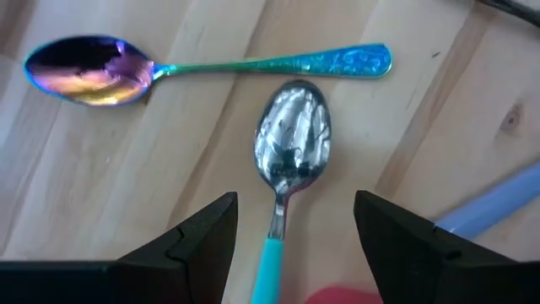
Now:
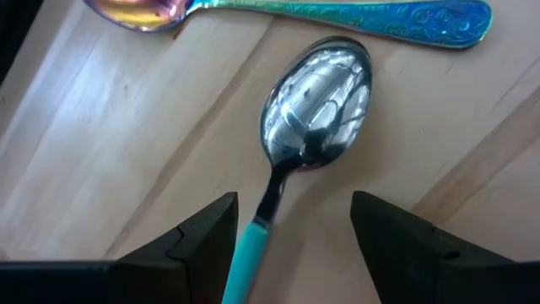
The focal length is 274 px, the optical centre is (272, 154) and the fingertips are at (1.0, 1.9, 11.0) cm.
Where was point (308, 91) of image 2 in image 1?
[281, 121]
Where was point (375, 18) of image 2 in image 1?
[319, 64]
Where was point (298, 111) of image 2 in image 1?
[279, 138]
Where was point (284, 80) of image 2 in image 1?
[261, 119]
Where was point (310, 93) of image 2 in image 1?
[283, 122]
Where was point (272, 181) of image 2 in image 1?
[276, 202]
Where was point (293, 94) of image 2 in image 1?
[272, 126]
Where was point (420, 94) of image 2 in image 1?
[359, 110]
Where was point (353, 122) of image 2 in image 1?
[322, 139]
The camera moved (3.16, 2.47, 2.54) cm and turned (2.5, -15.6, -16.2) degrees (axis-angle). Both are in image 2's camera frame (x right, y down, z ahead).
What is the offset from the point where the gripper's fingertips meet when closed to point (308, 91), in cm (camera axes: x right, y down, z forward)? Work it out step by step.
Same point in image 1: (281, 121)
Lens distortion: small
Corrected for the turn = (281, 121) rotated by (-2.5, 15.6, 16.2) degrees = (365, 146)
Parallax in x = 365 − 308 = 57 px
Pixels from centre = 365 − 272 = 93 px
Depth = (focal length × move right − pixels from centre × move ahead) / parallax = (274 × 3.16 − 93 × 2.54) / 57 = (865.84 − 236.22) / 57 = 629.62 / 57 = 11.0 cm
Right of the camera = (x − centre x) × depth / focal length = (308 − 272) × 11.0 / 274 = 1.4 cm
Down from the camera = (y − centre y) × depth / focal length = (91 − 154) × 11.0 / 274 = -2.5 cm
From the fingertips = (right, down, depth) − fingertips = (1.4, -2.5, 11.0) − (1.0, 1.9, 11.0) = (0.4, -4.4, 0.0) cm
Between the fingers? no
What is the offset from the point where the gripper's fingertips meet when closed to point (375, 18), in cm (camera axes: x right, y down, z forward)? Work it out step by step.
Same point in image 1: (319, 64)
Lens distortion: small
Corrected for the turn = (319, 64) rotated by (-2.5, 15.6, 16.2) degrees = (424, 98)
Parallax in y = 98 − 18 = 80 px
Pixels from centre = 98 − 154 = -56 px
Depth = (focal length × move down − pixels from centre × move ahead) / parallax = (274 × 2.47 − (-56) × 2.54) / 80 = (676.78 − (-142.24)) / 80 = 819.02 / 80 = 10.2 cm
Right of the camera = (x − centre x) × depth / focal length = (375 − 272) × 10.2 / 274 = 3.8 cm
Down from the camera = (y − centre y) × depth / focal length = (18 − 154) × 10.2 / 274 = -5.1 cm
From the fingertips = (right, down, depth) − fingertips = (3.8, -5.1, 10.2) − (1.0, 1.9, 11.0) = (2.8, -7.0, -0.8) cm
Between the fingers? no
